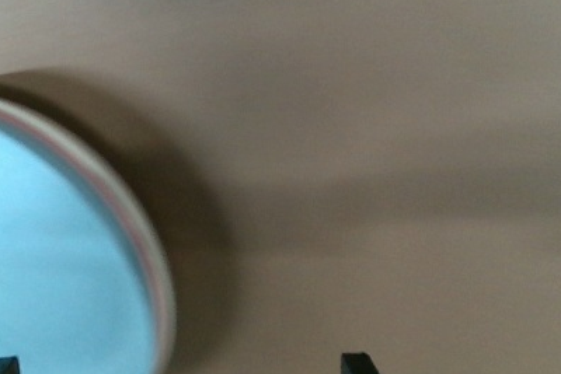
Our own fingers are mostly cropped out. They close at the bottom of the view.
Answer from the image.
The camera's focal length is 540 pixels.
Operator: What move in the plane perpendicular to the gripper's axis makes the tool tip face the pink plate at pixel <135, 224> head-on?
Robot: 2.5cm left / 2.6cm up
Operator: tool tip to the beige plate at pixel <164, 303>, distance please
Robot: Roughly 8.3cm
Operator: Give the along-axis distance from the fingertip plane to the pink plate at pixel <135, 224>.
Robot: Roughly 7.3cm
